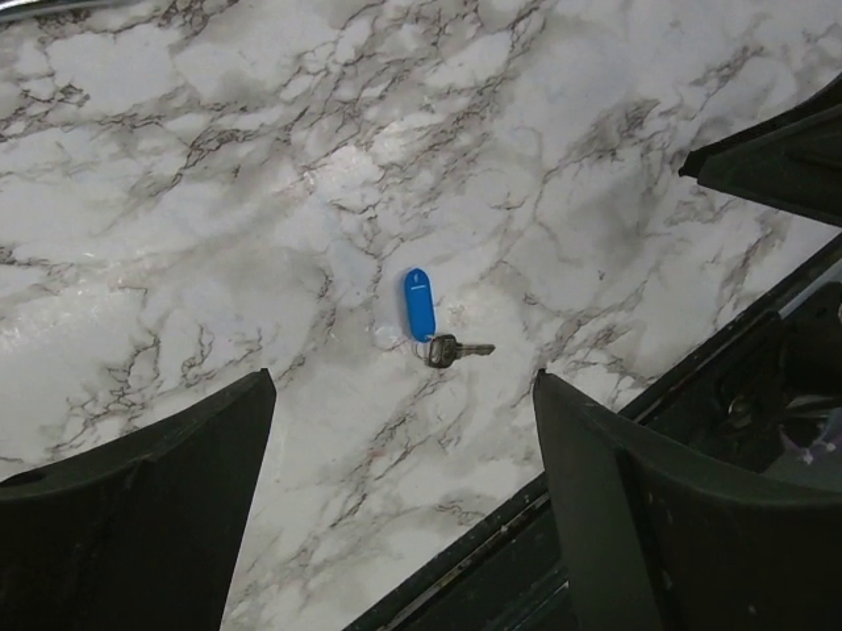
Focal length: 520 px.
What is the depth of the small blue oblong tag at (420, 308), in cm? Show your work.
True span ≈ 4.8 cm
Edges: (415, 268), (425, 341)
Apparent span = √((425 - 415)² + (341 - 268)²) = 74 px
Distance = focal length × true span / apparent span = 520 × 4.8 / 74 = 33.7 cm
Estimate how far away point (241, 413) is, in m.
0.126
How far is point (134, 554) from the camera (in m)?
0.081
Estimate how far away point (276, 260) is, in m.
0.309
